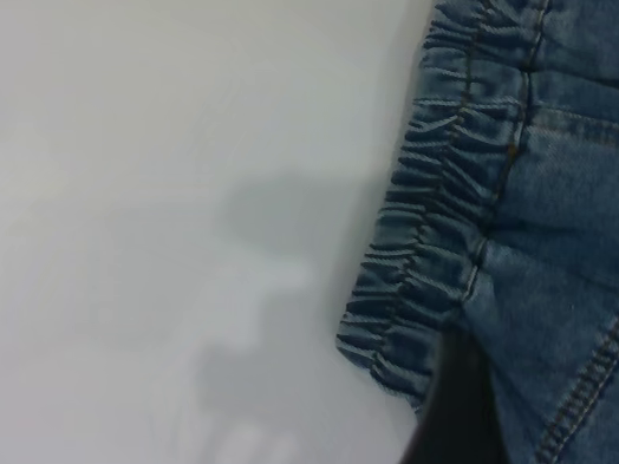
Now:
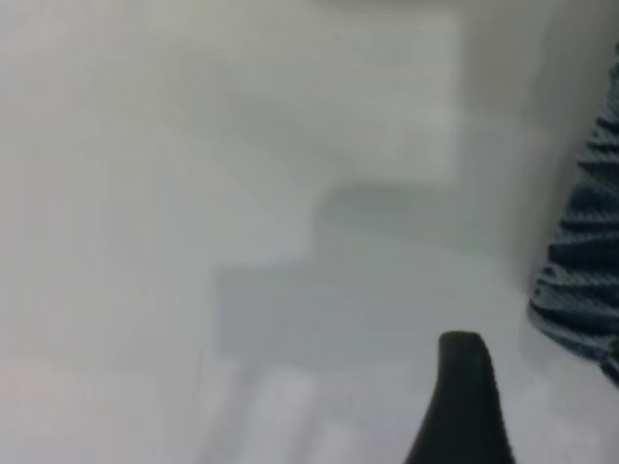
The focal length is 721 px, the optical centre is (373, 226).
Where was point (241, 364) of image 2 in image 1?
[204, 406]
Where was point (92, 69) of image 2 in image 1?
[144, 239]
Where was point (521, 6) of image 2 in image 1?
[356, 216]
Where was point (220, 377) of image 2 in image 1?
[190, 415]
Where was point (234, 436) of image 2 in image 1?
[195, 454]
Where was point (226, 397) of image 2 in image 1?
[192, 428]
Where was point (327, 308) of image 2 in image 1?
[256, 371]
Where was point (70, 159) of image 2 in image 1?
[123, 286]
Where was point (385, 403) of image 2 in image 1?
[286, 430]
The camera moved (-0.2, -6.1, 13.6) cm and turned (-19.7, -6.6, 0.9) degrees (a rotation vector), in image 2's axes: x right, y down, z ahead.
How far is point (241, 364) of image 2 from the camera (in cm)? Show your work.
In image 1: (204, 406)
Lens distortion: small
With the camera's turn undone = (204, 406) rotated by (19.7, 6.6, -0.9) degrees = (294, 155)
Parallax in y = 155 - 364 = -209 px
Pixels from centre = 155 - 226 = -71 px
Depth = (focal length * move down - pixels from centre * move ahead) / parallax = (721 * (-6.1) - (-71) * 13.6) / (-209) = (-4398.1 - (-965.6)) / (-209) = -3432.5 / (-209) = 16.4 cm
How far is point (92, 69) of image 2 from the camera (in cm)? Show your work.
In image 1: (144, 239)
Lens distortion: small
With the camera's turn undone = (144, 239) rotated by (19.7, 6.6, -0.9) degrees = (222, -11)
Parallax in x = 222 - 92 = 130 px
Pixels from centre = 222 - 373 = -151 px
Depth = (focal length * move right - pixels from centre * move ahead) / parallax = (721 * (-0.2) - (-151) * 13.6) / 130 = (-144.2 - (-2053.6)) / 130 = 1909.4 / 130 = 14.7 cm
